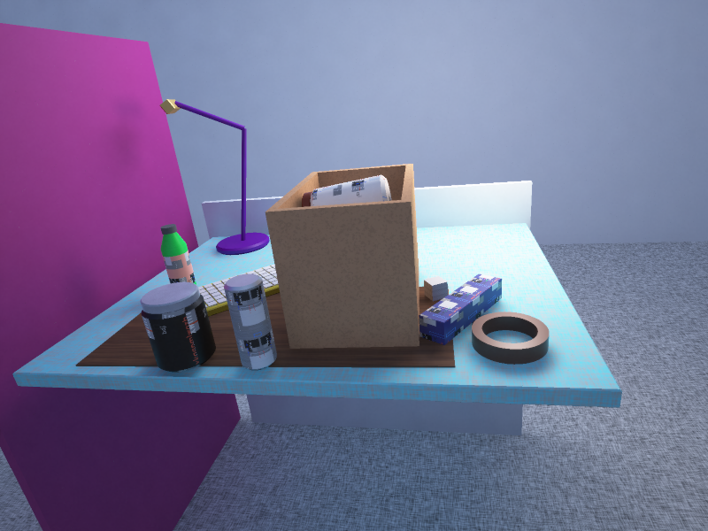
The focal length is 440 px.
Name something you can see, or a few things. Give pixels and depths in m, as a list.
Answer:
- box [459, 309]: 0.674 m
- bottle [176, 256]: 0.915 m
- jar [178, 327]: 0.635 m

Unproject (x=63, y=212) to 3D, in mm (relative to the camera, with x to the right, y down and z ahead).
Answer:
(-589, -107, 901)

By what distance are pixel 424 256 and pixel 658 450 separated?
964 mm

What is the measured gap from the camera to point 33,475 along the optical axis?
0.821 m

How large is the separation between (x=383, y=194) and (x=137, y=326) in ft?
1.698

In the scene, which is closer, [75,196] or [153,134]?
[75,196]

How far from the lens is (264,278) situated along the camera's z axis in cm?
94.1

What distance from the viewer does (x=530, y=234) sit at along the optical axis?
41.96 inches

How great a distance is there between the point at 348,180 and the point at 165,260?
415 millimetres

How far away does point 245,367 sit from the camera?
0.647 m

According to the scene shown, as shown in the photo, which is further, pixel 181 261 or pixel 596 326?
pixel 596 326

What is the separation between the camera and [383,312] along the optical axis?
0.648m

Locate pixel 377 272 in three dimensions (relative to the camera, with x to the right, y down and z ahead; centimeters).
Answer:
(3.3, 0.9, 62.5)

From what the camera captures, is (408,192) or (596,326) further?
(596,326)

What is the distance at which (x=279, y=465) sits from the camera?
4.587 feet

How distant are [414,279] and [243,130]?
2.323 ft

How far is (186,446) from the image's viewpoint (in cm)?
129.2

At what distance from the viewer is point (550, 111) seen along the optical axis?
8.566 ft
